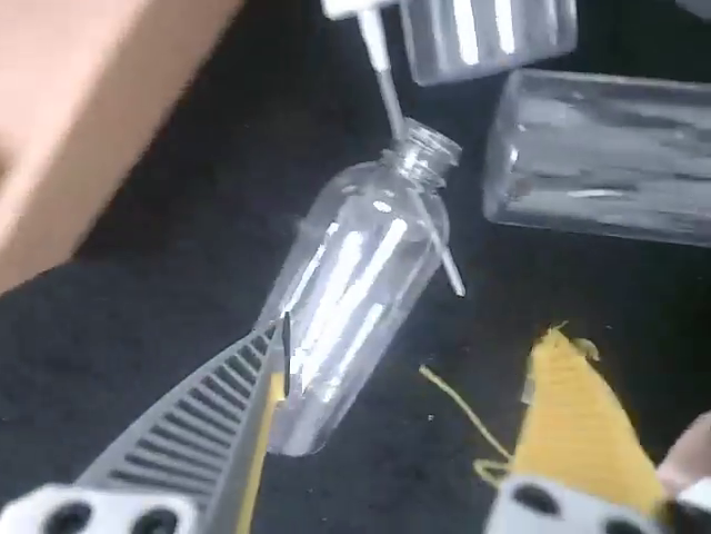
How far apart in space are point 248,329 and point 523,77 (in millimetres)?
137

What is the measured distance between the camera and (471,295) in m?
0.184

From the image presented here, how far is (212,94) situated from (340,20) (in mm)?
52

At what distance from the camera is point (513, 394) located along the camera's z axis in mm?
191

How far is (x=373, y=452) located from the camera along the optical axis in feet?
0.696

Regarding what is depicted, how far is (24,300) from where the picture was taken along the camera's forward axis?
0.746ft

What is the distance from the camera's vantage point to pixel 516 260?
177 millimetres

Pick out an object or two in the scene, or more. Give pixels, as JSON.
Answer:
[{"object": "clear uncapped bottle", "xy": [356, 289]}]

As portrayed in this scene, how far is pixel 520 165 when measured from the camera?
140 millimetres

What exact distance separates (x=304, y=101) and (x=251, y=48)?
2.6 cm

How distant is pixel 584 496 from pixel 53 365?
234mm

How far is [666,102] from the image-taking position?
0.427ft

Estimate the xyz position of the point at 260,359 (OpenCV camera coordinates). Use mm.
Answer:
(-18, 22, 113)

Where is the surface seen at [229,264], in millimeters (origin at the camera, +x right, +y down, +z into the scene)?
(-45, 2, 201)

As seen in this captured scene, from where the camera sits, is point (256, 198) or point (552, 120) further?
point (256, 198)

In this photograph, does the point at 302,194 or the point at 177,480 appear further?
the point at 302,194

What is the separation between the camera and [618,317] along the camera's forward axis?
175mm

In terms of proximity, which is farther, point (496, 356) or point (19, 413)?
point (19, 413)
